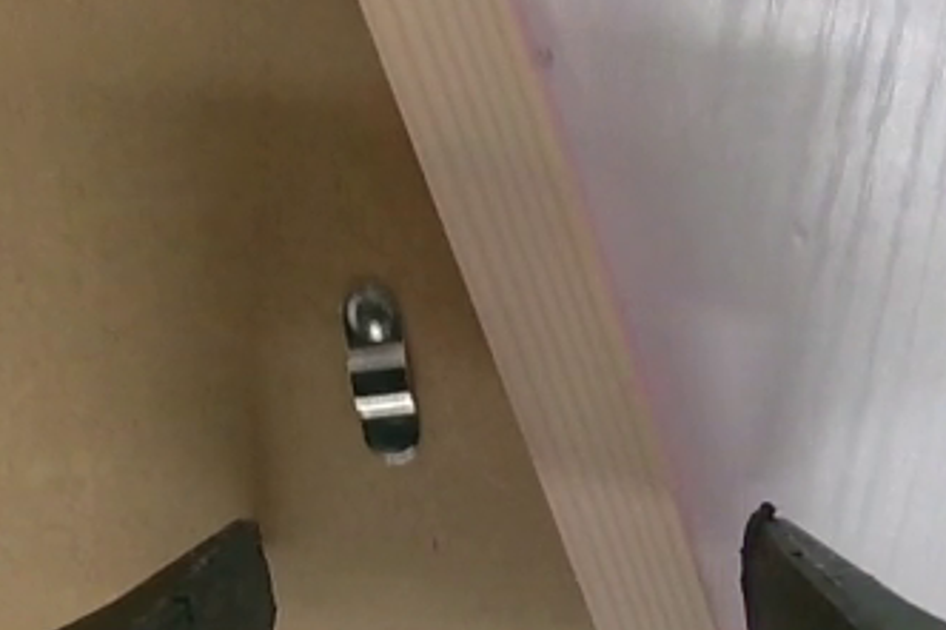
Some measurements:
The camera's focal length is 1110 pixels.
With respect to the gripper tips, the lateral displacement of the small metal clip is 1.8cm left.
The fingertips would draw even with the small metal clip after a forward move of 1.9cm.
